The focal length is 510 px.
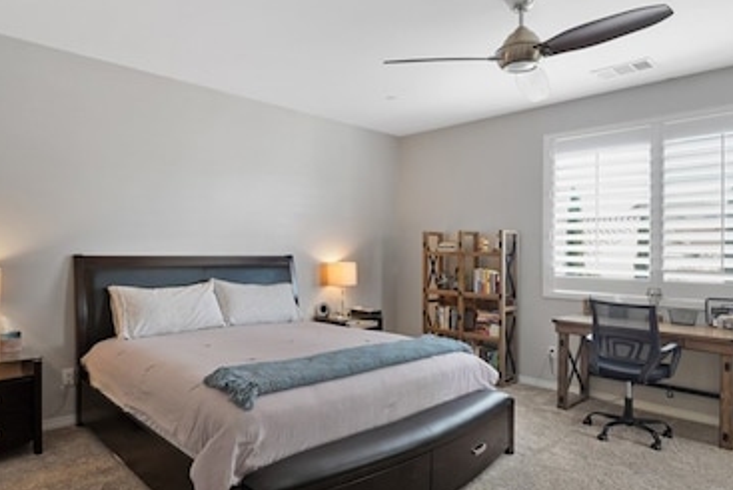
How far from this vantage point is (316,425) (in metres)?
2.26

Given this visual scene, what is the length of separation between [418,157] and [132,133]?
11.0 ft

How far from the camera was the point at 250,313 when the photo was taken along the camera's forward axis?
427cm

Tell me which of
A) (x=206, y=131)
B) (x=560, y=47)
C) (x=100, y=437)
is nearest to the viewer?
(x=560, y=47)

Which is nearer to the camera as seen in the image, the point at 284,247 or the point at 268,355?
the point at 268,355

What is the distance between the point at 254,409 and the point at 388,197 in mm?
4467

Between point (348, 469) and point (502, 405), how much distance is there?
139cm

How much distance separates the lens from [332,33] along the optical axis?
338 cm

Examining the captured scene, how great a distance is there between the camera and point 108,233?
12.6 feet

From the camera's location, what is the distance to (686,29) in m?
3.44

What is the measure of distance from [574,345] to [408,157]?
2.86m

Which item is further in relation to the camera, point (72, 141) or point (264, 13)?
point (72, 141)

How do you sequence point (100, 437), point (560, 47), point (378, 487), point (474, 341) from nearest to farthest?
point (378, 487), point (560, 47), point (100, 437), point (474, 341)

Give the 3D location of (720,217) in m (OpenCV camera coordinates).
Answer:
(2.68, -0.21, 4.14)

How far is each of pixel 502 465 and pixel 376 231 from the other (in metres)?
3.40

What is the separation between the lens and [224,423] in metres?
2.06

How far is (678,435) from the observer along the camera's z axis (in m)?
3.88

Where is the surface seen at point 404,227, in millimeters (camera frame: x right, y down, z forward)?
(436, -217, 6349)

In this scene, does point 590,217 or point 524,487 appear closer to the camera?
point 524,487

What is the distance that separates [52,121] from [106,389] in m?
1.98

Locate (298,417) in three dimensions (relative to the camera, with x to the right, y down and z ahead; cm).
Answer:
(-31, 75, 219)

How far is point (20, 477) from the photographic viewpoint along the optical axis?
276 cm

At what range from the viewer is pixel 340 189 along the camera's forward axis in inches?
226
